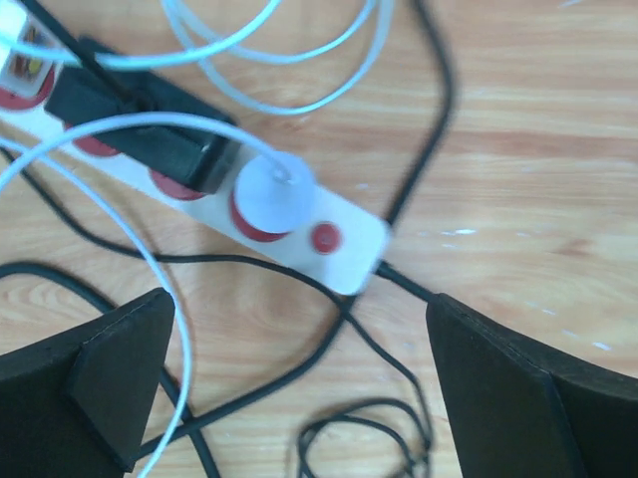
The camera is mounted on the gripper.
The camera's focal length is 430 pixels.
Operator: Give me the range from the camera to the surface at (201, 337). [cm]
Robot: The camera is 25.2 centimeters from the surface at (201, 337).
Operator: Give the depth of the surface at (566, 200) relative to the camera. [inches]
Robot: Around 10.9 inches.
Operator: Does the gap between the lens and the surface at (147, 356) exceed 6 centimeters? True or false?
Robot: true
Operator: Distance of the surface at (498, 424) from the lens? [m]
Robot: Close to 0.096 meters.
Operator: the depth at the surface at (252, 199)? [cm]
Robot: That's 18.5 centimeters.
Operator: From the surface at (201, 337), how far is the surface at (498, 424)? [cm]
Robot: Somewhere around 19.1 centimeters.
